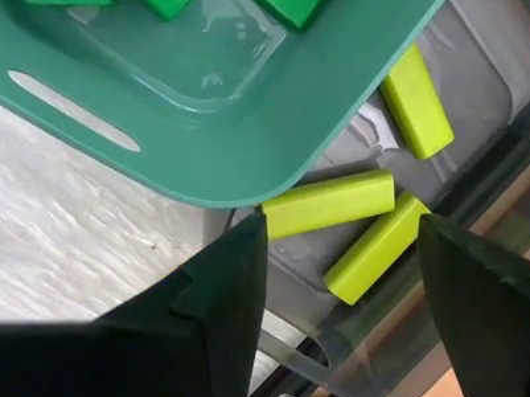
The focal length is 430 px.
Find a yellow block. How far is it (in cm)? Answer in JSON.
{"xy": [382, 244], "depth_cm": 26.1}
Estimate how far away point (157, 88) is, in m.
0.208
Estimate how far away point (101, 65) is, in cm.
19.3
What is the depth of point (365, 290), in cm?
27.0
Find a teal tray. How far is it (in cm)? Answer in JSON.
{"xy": [226, 93], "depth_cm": 21.8}
